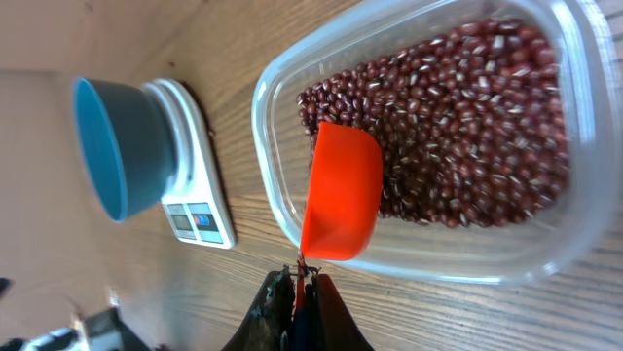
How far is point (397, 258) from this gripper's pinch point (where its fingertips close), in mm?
66

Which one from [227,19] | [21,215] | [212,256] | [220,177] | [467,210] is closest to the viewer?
[467,210]

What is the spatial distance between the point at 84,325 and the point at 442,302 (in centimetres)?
119.6

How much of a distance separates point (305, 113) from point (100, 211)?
0.933 meters

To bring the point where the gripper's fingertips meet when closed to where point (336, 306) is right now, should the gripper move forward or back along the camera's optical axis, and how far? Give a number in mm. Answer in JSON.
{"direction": "back", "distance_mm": 24}

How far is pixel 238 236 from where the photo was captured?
0.382 meters

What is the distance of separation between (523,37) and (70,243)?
1.224m

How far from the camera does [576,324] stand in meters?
0.161

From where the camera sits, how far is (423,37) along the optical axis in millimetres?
146

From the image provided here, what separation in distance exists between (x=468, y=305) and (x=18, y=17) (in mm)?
877

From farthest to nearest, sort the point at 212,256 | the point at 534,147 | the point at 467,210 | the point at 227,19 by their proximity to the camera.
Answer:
the point at 212,256 → the point at 227,19 → the point at 467,210 → the point at 534,147

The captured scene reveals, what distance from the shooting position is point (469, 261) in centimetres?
12.3

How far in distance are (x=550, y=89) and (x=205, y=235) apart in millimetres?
382

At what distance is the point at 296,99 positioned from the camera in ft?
0.634

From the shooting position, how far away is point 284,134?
19.7cm

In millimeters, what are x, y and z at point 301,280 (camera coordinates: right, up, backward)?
(-2, -29, -86)

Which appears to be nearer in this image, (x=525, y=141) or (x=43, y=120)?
(x=525, y=141)

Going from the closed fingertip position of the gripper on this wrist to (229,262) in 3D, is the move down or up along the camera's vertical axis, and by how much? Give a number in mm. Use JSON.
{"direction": "down", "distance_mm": 81}

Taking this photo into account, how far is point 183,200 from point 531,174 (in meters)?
0.389

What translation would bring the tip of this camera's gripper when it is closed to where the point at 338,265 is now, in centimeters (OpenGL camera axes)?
(2.6, -4.4, -17.9)

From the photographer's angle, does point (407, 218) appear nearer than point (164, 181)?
Yes

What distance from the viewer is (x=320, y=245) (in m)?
0.122

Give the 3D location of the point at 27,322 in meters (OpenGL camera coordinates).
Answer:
(-0.814, -0.429, -0.908)

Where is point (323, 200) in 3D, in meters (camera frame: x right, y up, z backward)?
(0.006, -0.010, -0.123)

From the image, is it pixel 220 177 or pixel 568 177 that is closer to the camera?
pixel 568 177

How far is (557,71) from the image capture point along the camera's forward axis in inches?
4.62

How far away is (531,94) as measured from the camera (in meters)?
0.124
